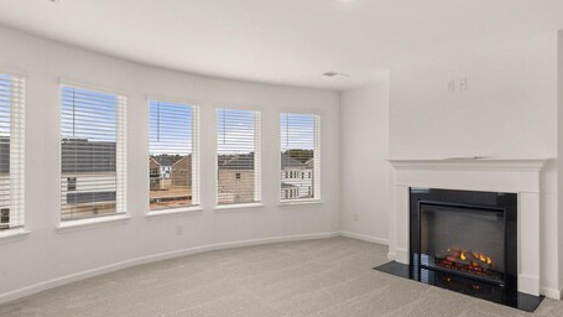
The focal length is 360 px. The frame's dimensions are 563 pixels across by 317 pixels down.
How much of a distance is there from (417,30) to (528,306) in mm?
2723

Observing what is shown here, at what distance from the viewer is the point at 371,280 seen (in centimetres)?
396

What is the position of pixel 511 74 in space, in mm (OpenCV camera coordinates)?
(2378, -860, 3615)

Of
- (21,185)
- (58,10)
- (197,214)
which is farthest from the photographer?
(197,214)

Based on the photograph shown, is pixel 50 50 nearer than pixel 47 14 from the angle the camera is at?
No

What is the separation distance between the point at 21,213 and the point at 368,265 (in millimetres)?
3861

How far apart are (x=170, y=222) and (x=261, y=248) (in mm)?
1405

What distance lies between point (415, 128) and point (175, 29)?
298cm

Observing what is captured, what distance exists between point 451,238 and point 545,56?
7.04 feet

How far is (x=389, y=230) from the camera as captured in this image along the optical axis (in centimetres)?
507

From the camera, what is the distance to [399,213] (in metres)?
4.54

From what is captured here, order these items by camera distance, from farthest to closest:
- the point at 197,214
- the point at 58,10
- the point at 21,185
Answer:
the point at 197,214 > the point at 21,185 > the point at 58,10

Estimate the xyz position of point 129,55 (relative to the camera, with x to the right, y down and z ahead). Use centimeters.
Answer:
(-178, -122, 427)

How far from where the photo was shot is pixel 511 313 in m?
3.04

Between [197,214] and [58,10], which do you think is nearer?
[58,10]

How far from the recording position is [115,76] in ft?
14.5

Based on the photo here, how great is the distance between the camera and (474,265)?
3.91 metres

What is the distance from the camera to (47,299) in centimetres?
353

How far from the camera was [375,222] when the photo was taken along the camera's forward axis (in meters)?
5.77

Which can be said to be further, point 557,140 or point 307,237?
point 307,237

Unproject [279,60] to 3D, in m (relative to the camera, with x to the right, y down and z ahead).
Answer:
(-0.02, -1.21, 4.39)

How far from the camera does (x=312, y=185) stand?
20.4ft

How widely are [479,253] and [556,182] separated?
1070 millimetres
